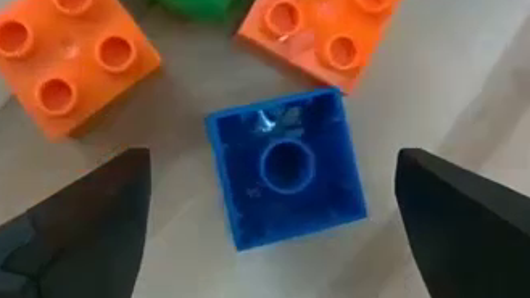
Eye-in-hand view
Could a parallel gripper set to 4.9 cm close around the tiny blue one-stud block @ 279,139? Return a boolean.
Answer: True
